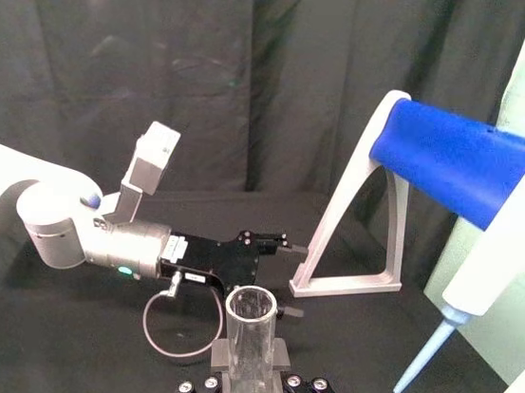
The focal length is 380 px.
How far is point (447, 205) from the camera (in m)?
0.324
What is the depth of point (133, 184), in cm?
30.3
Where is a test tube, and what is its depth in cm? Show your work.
Position in the image: (250, 304)
Edges: (229, 355), (272, 355)
Size in the image = 272 − 229 = 43 px
True size ≈ 1.5 cm
Depth = focal length × true size / size in the image = 380 × 1.5 / 43 = 13.3 cm
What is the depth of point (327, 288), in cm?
54.2
